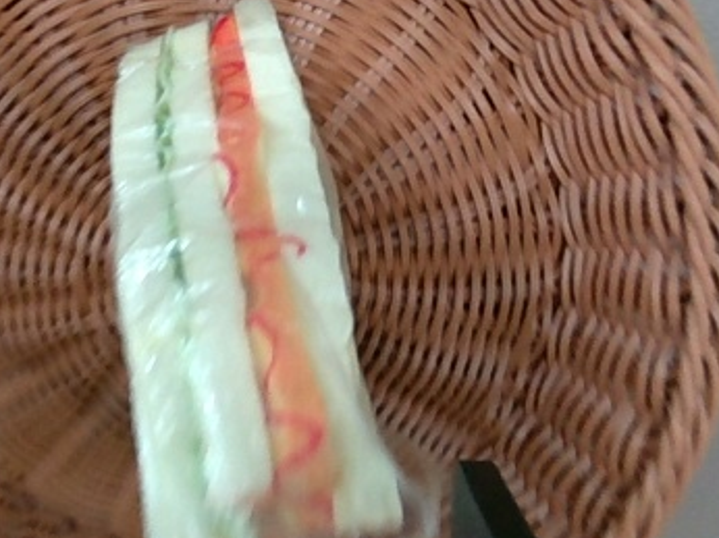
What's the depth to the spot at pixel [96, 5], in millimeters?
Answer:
235 millimeters.
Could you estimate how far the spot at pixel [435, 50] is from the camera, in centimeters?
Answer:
24.4 centimeters.
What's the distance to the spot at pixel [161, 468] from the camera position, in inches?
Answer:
6.0 inches.
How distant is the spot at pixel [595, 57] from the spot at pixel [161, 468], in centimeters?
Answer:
15.3 centimeters.
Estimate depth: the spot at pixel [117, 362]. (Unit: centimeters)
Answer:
26.8 centimeters.
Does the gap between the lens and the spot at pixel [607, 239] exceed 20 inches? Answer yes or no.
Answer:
No.
